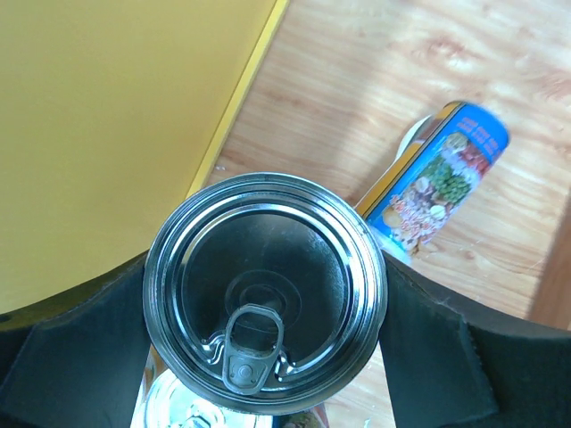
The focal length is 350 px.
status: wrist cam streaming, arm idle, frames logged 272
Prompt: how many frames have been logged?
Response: 272 frames have been logged.

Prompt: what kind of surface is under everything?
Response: light wood-grain surface

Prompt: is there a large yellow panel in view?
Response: yes, on the left

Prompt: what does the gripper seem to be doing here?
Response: It seems to be picking up or moving a can.

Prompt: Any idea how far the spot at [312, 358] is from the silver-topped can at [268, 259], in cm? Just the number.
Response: 3.8

